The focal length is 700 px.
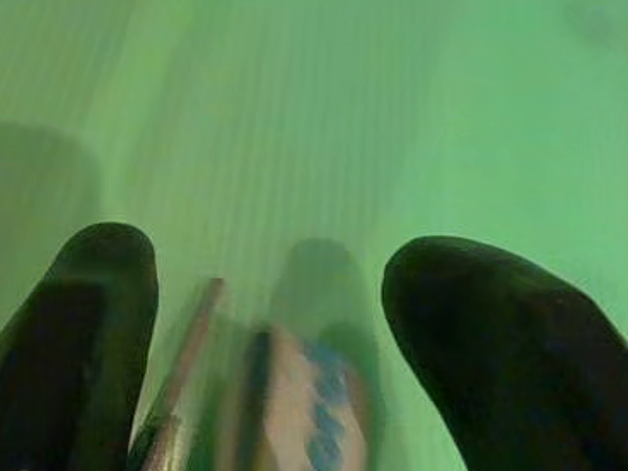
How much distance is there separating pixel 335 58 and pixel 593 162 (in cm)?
6.6

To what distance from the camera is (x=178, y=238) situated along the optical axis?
5.01 inches

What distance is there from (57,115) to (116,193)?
0.067 feet

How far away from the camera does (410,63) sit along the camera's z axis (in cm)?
16.4

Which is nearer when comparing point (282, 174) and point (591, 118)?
point (282, 174)

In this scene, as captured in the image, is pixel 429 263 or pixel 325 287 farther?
pixel 325 287

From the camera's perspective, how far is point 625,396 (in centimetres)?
6.6

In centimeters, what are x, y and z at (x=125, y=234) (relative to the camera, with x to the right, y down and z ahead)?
(-2.8, 0.0, 10.0)

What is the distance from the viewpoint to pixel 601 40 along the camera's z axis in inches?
7.52

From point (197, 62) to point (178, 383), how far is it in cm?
6.8

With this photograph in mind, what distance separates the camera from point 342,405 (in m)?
0.113

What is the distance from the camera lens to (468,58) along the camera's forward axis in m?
0.171

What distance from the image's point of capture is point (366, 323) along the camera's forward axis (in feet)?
0.435

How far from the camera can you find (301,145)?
0.145 m

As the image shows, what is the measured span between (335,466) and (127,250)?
0.146 ft

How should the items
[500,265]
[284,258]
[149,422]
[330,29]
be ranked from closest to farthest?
[500,265] < [149,422] < [284,258] < [330,29]

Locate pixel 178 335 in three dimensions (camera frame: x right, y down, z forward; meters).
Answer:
(-0.024, 0.017, 0.120)

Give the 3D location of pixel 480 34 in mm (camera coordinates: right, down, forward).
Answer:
(41, -50, 177)

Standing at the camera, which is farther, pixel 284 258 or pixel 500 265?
pixel 284 258

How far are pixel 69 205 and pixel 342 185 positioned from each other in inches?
2.15

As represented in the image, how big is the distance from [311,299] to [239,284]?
0.045 feet

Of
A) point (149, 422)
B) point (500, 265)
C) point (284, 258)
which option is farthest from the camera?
point (284, 258)

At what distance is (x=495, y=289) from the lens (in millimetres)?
84
